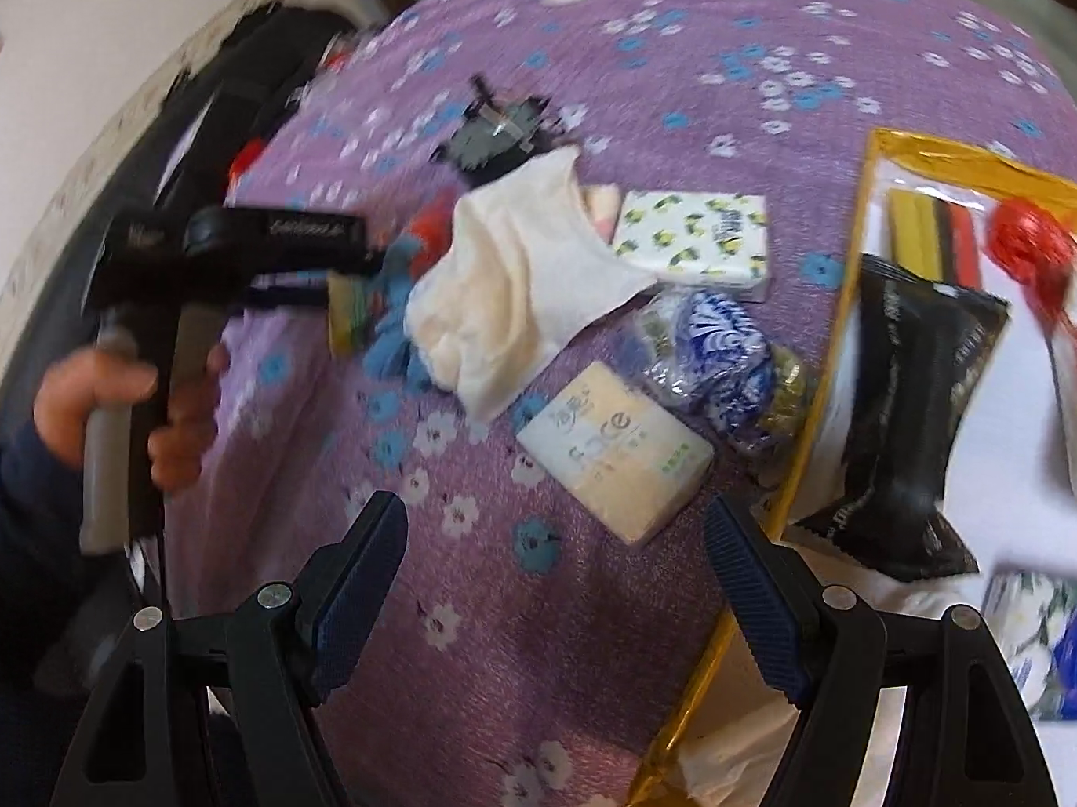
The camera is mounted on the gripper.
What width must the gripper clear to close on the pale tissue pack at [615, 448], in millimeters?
67 millimeters
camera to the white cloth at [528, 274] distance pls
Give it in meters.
0.224 meters
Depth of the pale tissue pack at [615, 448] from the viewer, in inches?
7.1 inches
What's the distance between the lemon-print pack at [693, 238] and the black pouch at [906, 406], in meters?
0.120 meters
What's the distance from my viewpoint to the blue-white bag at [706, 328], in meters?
0.181 meters
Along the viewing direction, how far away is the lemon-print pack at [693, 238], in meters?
0.208 meters
